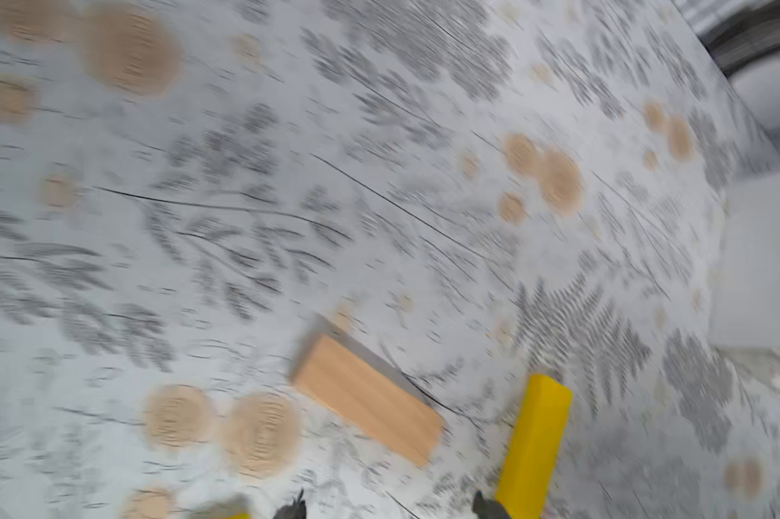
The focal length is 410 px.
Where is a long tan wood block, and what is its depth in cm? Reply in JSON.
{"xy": [337, 379], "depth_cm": 21.4}
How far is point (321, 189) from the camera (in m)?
0.229
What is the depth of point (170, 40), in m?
0.198
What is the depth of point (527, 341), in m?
0.292
